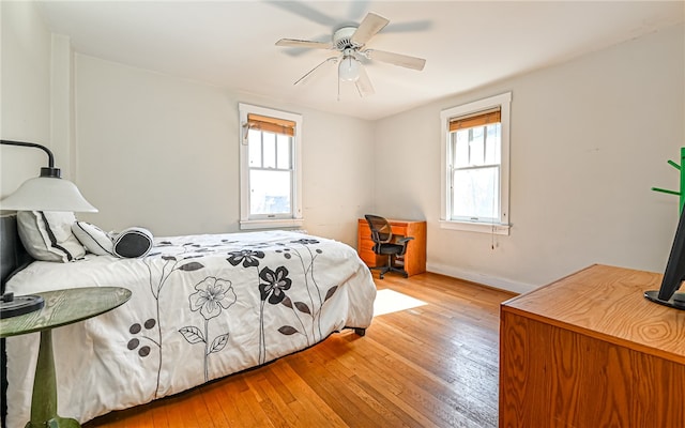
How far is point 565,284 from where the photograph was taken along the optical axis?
50.4 inches

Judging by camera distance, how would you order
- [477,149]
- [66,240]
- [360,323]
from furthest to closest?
[477,149] → [360,323] → [66,240]

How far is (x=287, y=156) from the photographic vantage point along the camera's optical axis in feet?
14.1

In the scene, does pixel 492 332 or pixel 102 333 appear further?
pixel 492 332

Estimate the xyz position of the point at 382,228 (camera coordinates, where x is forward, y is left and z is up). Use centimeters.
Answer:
(417, -58, -21)

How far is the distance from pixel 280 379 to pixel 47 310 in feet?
4.08

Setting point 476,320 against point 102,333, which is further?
point 476,320

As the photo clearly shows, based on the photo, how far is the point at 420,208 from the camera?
180 inches

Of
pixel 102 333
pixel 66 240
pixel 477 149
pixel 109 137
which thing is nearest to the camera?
pixel 102 333

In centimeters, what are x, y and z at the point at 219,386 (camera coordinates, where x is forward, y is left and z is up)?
(176, 75, -106)

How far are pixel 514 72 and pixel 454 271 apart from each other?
2591 mm

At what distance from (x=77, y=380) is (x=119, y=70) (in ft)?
10.1

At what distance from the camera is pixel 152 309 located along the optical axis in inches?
60.6

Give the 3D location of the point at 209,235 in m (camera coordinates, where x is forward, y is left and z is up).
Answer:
(2.83, 1.31, -0.22)

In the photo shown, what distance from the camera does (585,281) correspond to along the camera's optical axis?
4.31ft

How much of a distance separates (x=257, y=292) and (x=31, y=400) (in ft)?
3.39

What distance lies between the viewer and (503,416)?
3.35ft

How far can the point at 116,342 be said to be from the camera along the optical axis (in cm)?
143

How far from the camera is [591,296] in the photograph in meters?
1.12

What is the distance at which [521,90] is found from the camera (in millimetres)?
3346

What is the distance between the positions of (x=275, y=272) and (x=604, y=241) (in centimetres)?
314

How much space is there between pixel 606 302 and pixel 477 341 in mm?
1430

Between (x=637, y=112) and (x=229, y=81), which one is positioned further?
(x=229, y=81)
